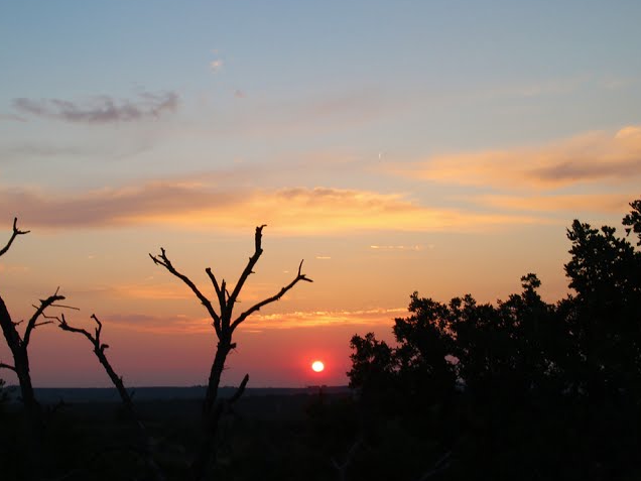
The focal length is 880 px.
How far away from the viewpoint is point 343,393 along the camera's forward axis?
43.8 m

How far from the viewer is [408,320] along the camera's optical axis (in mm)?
37007

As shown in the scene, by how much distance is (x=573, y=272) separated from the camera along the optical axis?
2273 cm

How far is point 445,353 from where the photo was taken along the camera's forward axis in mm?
35727

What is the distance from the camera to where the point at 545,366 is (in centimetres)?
3146

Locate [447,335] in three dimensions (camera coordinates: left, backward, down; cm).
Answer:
(-525, -3620, 390)

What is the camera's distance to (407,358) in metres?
36.4

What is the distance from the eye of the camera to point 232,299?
37.8 ft

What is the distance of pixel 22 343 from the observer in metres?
12.7

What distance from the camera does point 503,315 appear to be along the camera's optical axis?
34.9m
